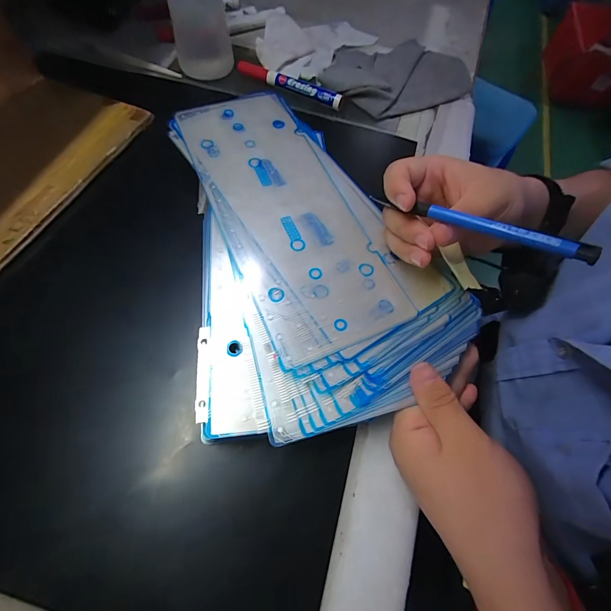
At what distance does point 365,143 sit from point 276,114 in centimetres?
12.1

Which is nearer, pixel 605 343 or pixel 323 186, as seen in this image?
pixel 605 343

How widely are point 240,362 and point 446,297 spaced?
15.9cm

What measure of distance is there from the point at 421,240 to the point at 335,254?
6.7 cm

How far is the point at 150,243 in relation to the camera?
524 mm

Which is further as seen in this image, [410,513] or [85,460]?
[85,460]

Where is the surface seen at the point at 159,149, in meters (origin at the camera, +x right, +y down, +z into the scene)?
(-0.189, -0.201, 0.422)

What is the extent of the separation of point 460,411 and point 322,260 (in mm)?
140

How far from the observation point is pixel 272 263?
0.822 ft

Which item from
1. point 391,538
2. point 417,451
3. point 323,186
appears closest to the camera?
point 417,451

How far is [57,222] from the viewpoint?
306 millimetres

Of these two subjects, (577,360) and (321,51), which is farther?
(321,51)

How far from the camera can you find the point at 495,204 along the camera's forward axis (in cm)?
22.7

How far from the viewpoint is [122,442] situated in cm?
56.5

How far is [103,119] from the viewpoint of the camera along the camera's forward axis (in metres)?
0.357

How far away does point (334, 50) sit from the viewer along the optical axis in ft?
1.494

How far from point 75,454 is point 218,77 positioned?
1.974 feet

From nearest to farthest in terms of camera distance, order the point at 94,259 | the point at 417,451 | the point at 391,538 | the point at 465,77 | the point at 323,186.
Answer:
the point at 417,451 < the point at 391,538 < the point at 323,186 < the point at 465,77 < the point at 94,259

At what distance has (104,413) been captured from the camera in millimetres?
558

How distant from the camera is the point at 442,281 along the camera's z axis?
0.833ft

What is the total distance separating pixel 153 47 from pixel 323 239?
0.417 metres

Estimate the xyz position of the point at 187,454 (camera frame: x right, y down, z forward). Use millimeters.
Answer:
(-219, 278, 608)

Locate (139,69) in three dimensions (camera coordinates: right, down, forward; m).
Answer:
(-0.208, -0.295, 0.409)
